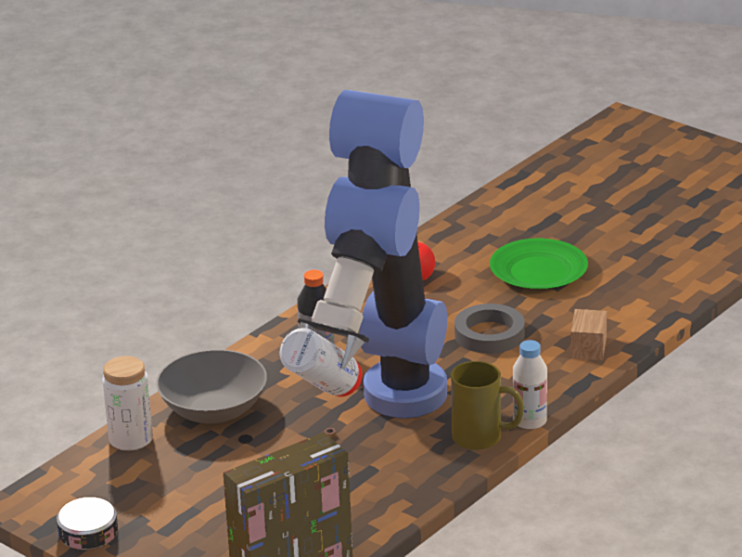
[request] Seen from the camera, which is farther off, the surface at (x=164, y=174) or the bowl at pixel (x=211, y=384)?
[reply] The surface at (x=164, y=174)
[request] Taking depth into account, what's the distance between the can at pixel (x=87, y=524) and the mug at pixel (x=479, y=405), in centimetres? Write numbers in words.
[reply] Sixty centimetres
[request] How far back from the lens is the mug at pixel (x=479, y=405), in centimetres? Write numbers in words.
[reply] Three hundred fifty-nine centimetres
